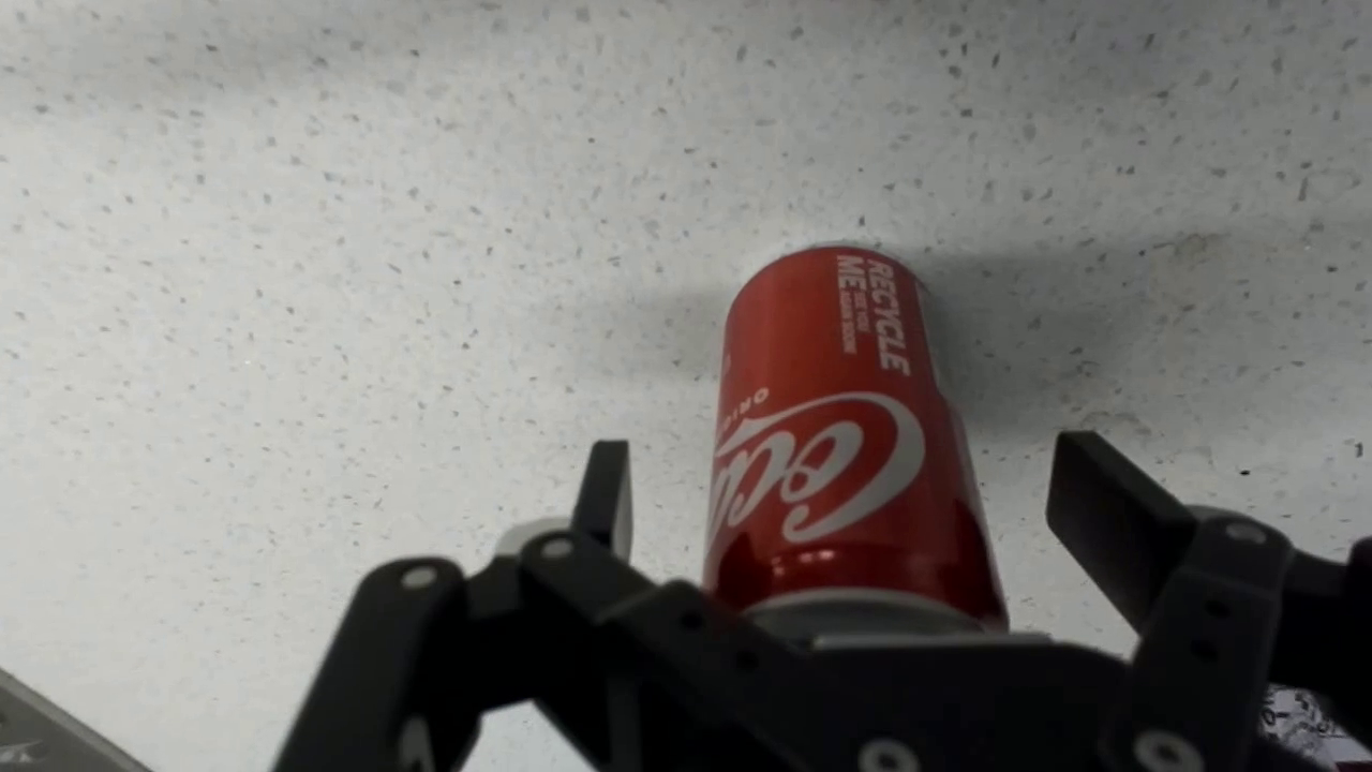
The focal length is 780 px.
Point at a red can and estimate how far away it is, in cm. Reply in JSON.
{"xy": [850, 550], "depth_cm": 13.0}
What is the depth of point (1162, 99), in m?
0.170
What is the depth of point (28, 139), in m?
0.199
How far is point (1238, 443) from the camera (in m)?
0.234
